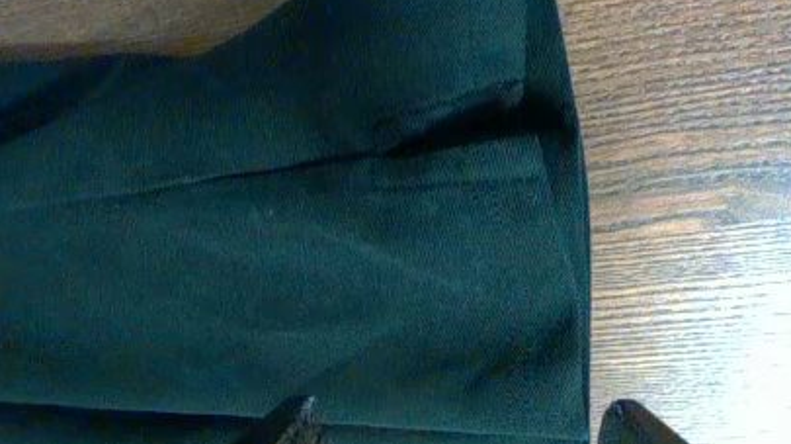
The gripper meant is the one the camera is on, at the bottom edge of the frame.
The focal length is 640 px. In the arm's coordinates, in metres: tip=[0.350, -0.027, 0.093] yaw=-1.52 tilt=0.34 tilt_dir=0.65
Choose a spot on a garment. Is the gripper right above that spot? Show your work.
Garment: pixel (166, 241)
Spot straight below the gripper: (523, 268)
Offset right in the image ≈ -0.117 m
Offset up in the image ≈ 0.001 m
Image right, in the arm's axes = (cos(yaw), sin(yaw)) = (cos(-1.52), sin(-1.52)) = (0.051, -0.999)
Image up, in the arm's axes = (-sin(yaw), cos(yaw)) = (0.999, 0.051)
Move = offset right * image right + offset up * image up = -0.117 * (0.051, -0.999) + 0.001 * (0.999, 0.051) = (-0.005, 0.117) m
Target = tip + move = (0.350, -0.027) + (-0.005, 0.117) = (0.345, 0.090) m
Length of the move = sqrt((-0.005)^2 + 0.117^2) = 0.117 m
Lined up (within 0.02 m)? 0.117 >= 0.02, so no
